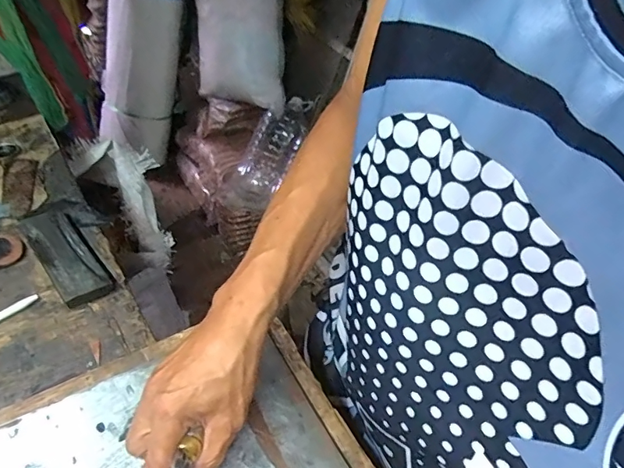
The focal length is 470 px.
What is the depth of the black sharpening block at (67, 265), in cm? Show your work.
Edge pixels: (40, 212), (95, 299)
Actual size ≈ 12.1 cm
Apparent size = √((95 - 40)² + (299 - 212)²) = 103 px
Distance from the camera = focal length × actual size / apparent size = 470 × 12.1 / 103 = 55.2 cm
